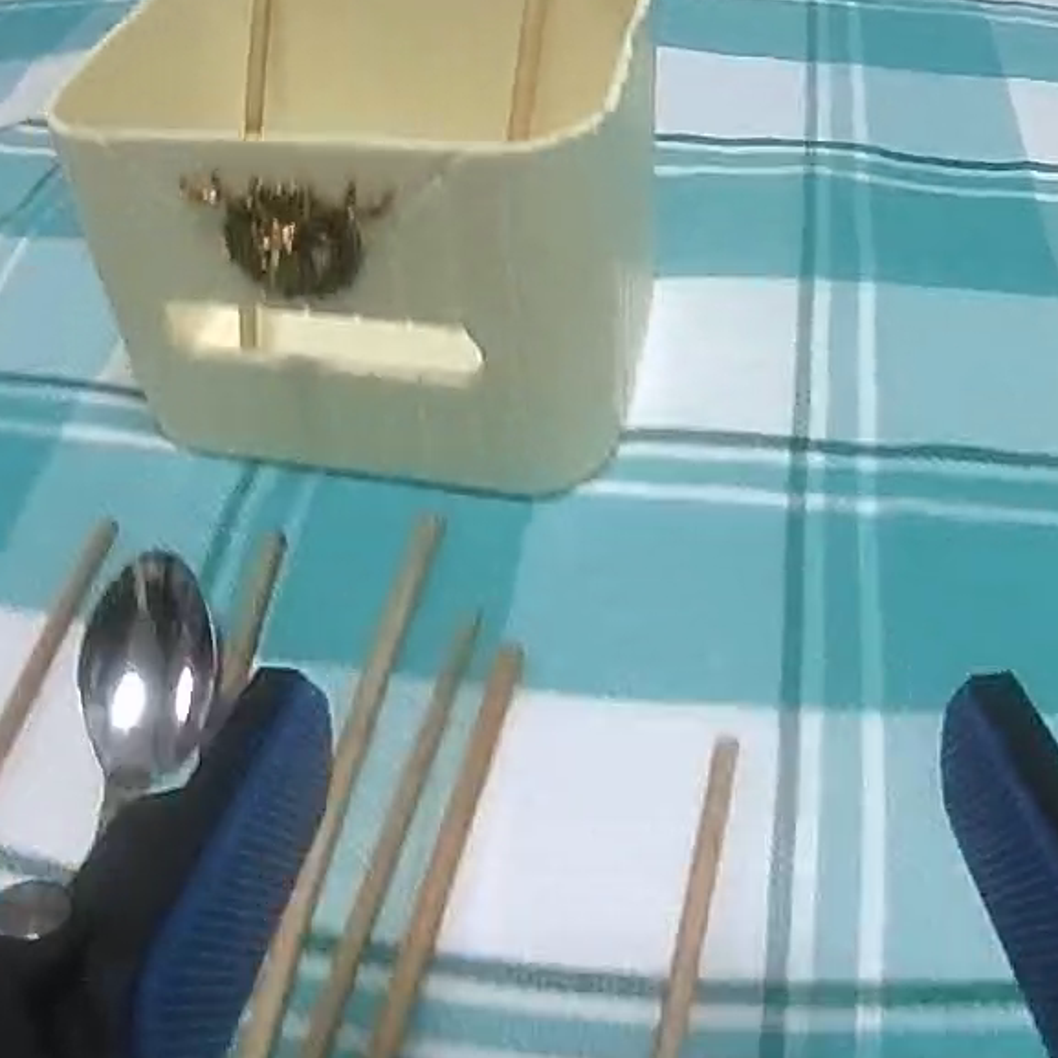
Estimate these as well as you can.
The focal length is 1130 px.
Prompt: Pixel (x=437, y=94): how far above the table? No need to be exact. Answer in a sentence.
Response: Its height is 64 mm.

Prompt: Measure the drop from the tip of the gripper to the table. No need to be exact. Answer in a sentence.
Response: I'd estimate 142 mm.

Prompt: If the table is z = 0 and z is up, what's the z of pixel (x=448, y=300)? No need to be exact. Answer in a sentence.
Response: Its height is 74 mm.

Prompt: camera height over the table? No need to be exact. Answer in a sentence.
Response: The camera is at 259 mm.

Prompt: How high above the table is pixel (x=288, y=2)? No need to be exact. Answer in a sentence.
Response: Its height is 100 mm.

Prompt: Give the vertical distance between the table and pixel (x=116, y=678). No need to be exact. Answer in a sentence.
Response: It's 17 mm up.

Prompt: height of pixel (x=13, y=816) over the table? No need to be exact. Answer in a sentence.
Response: Its height is 0 mm.

